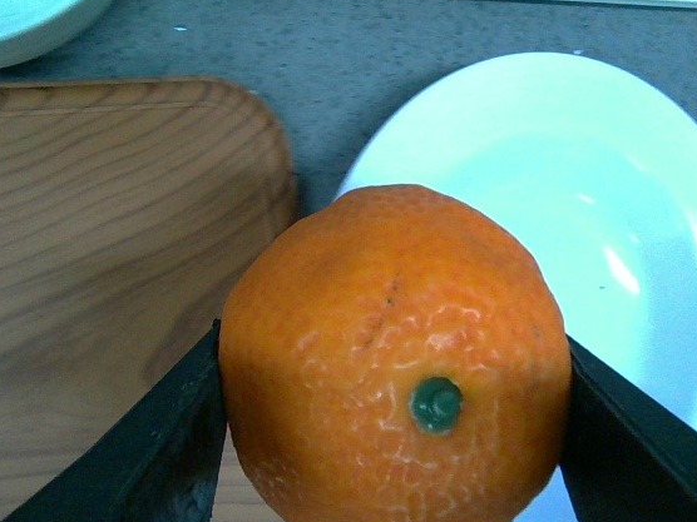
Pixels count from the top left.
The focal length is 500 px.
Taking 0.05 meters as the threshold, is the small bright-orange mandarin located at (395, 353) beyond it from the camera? Yep
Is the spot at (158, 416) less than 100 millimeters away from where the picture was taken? Yep
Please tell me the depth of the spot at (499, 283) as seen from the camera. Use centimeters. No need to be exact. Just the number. 8
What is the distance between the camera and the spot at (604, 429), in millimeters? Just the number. 80
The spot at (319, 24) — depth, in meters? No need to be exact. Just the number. 0.21
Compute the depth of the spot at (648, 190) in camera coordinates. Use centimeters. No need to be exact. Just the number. 22
